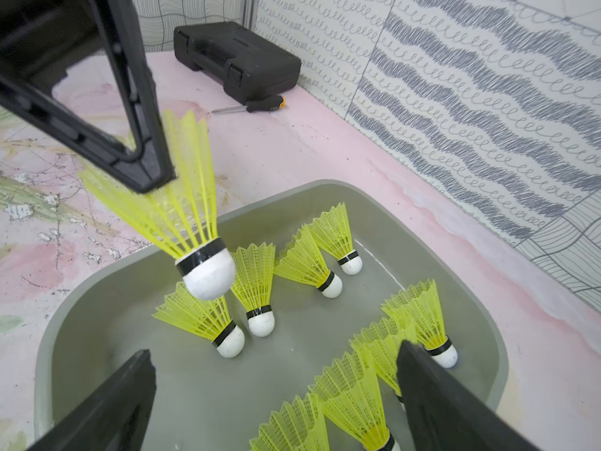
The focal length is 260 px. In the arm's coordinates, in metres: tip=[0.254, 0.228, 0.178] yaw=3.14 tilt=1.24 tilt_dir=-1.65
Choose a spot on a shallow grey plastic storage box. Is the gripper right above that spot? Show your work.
Shallow grey plastic storage box: at (216, 395)
Going straight down, the gripper lands at: (226, 427)
Gap right in the picture ≈ -0.011 m
Gap up in the picture ≈ 0.020 m
Picture right, in the arm's axes = (cos(yaw), sin(yaw)) = (cos(3.14), sin(3.14)) = (-1.000, 0.002)
Picture up, in the arm's axes = (-sin(yaw), cos(yaw)) = (-0.002, -1.000)
Move = gap right * picture right + gap up * picture up = -0.011 * (-1.000, 0.002) + 0.020 * (-0.002, -1.000) = (0.011, -0.020) m
New position = tip + move = (0.254, 0.228) + (0.011, -0.020) = (0.265, 0.208) m
Distance to move = sqrt(0.011^2 + (-0.020)^2) = 0.023 m
Lined up (within 0.02 m)? 0.023 >= 0.02, so no
